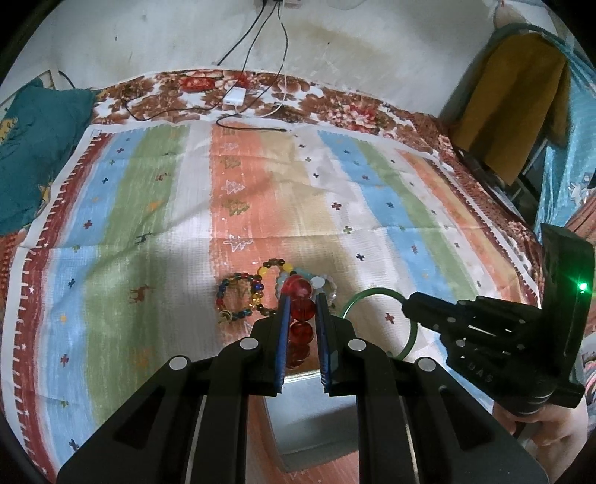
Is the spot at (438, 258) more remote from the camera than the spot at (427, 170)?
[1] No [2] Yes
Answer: [1]
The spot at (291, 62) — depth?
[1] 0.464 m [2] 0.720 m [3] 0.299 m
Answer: [2]
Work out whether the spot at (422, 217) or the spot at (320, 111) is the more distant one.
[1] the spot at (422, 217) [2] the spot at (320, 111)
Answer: [2]
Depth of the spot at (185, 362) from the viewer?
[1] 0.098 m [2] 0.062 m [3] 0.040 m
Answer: [2]
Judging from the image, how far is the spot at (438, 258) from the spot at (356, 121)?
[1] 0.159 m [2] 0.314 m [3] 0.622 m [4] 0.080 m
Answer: [3]
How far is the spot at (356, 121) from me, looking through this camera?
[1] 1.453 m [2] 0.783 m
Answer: [2]
